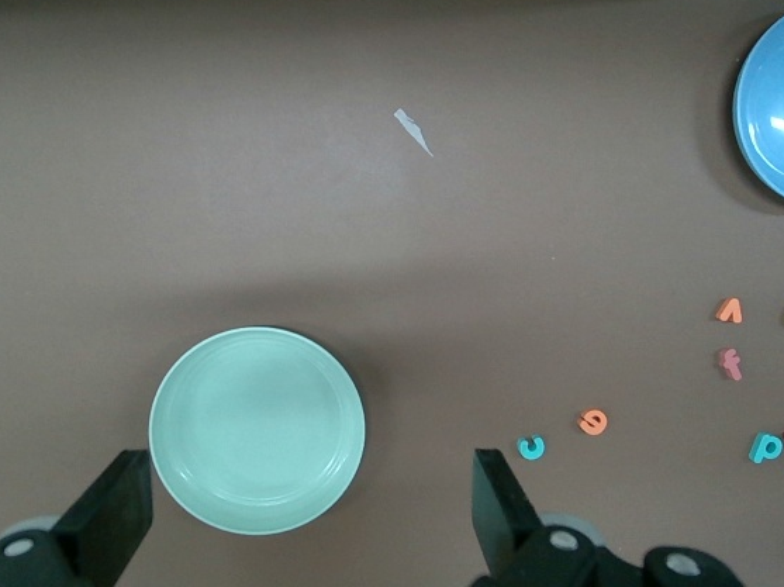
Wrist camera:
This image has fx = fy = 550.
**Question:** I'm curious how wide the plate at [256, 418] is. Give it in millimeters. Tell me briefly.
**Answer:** About 197 millimeters across.

